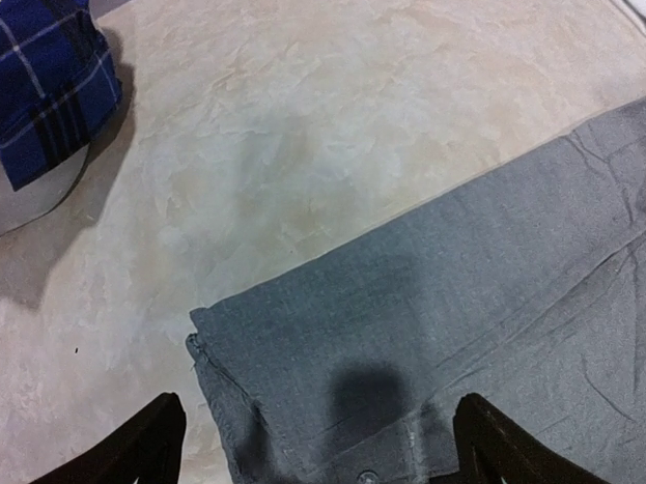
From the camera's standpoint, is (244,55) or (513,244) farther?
(244,55)

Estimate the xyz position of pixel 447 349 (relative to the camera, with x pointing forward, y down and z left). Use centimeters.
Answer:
(17.9, 5.9, -6.8)

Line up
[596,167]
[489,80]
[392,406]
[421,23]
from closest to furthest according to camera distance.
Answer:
1. [392,406]
2. [596,167]
3. [489,80]
4. [421,23]

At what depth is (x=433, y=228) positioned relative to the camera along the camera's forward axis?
0.20m

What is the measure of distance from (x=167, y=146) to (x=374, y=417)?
230 millimetres

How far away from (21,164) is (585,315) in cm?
35.6

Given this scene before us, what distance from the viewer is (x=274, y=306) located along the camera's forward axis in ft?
0.62

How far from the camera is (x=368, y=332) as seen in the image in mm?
187

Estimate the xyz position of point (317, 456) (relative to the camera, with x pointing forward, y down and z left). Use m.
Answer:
(0.168, 0.117, 0.002)

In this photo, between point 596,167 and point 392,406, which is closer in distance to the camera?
point 392,406

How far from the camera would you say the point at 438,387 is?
0.17 meters

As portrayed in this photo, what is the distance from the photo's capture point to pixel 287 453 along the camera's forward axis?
172mm

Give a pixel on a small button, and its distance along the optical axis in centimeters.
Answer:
(369,478), 16.2 centimeters

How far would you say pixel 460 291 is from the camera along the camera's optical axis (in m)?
0.19

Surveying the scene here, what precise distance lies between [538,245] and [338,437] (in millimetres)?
162

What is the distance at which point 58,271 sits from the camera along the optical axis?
8.78 inches

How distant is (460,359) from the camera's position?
177 mm

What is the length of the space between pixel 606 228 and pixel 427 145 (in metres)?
0.14
